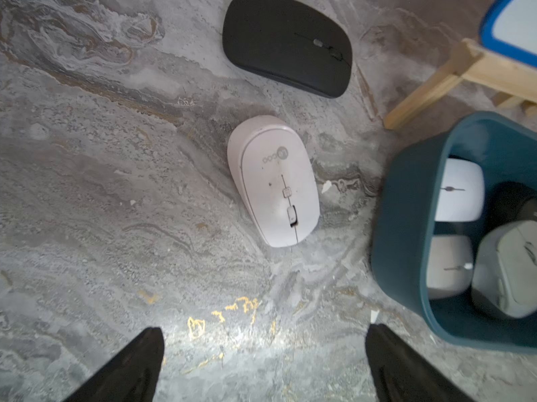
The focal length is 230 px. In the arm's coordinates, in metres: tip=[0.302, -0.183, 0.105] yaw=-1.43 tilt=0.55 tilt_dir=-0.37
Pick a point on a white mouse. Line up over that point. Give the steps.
White mouse: at (269, 162)
Going straight down, the gripper lands at: (233, 271)
Offset right in the picture ≈ 0.020 m
Offset up in the picture ≈ 0.078 m
Picture right, in the arm's axes = (cos(yaw), sin(yaw)) = (cos(-1.43), sin(-1.43)) = (0.140, -0.990)
Picture up, in the arm's axes = (-sin(yaw), cos(yaw)) = (0.990, 0.140)
Move = offset right * picture right + offset up * picture up = 0.020 * (0.140, -0.990) + 0.078 * (0.990, 0.140) = (0.080, -0.009) m
Goal = tip + move = (0.302, -0.183) + (0.080, -0.009) = (0.382, -0.192) m
Distance to move = sqrt(0.080^2 + (-0.009)^2) = 0.081 m
Lined up to begin with (within 0.02 m)? 0.081 >= 0.02, so no
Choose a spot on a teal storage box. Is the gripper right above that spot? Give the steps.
Teal storage box: at (515, 155)
Going straight down, the gripper lands at: (233, 271)
Offset right in the picture ≈ 0.244 m
Offset up in the picture ≈ 0.092 m
Picture right, in the arm's axes = (cos(yaw), sin(yaw)) = (cos(-1.43), sin(-1.43)) = (0.140, -0.990)
Picture up, in the arm's axes = (-sin(yaw), cos(yaw)) = (0.990, 0.140)
Move = offset right * picture right + offset up * picture up = 0.244 * (0.140, -0.990) + 0.092 * (0.990, 0.140) = (0.125, -0.229) m
Goal = tip + move = (0.302, -0.183) + (0.125, -0.229) = (0.427, -0.412) m
Distance to move = sqrt(0.125^2 + (-0.229)^2) = 0.261 m
Lined up (within 0.02 m)? 0.261 >= 0.02, so no
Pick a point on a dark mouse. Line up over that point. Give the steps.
Dark mouse: at (285, 42)
Going straight down, the gripper lands at: (233, 271)
Offset right in the picture ≈ 0.036 m
Offset up in the picture ≈ 0.166 m
Picture right, in the arm's axes = (cos(yaw), sin(yaw)) = (cos(-1.43), sin(-1.43)) = (0.140, -0.990)
Picture up, in the arm's axes = (-sin(yaw), cos(yaw)) = (0.990, 0.140)
Move = offset right * picture right + offset up * picture up = 0.036 * (0.140, -0.990) + 0.166 * (0.990, 0.140) = (0.169, -0.012) m
Goal = tip + move = (0.302, -0.183) + (0.169, -0.012) = (0.471, -0.195) m
Distance to move = sqrt(0.169^2 + (-0.012)^2) = 0.169 m
Lined up to begin with (within 0.02 m)? 0.169 >= 0.02, so no
